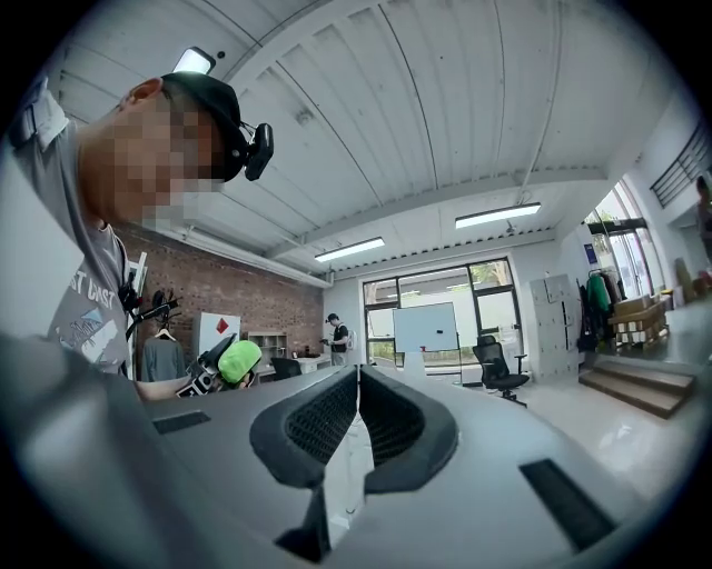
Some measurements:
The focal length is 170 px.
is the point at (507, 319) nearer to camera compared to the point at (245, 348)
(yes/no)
No
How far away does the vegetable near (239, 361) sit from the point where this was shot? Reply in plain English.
Relative to the camera, the vegetable near (239, 361) sits at a depth of 0.28 meters.
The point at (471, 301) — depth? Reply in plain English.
The point at (471, 301) sits 3.22 meters from the camera.
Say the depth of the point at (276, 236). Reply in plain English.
The point at (276, 236) sits 2.62 meters from the camera.
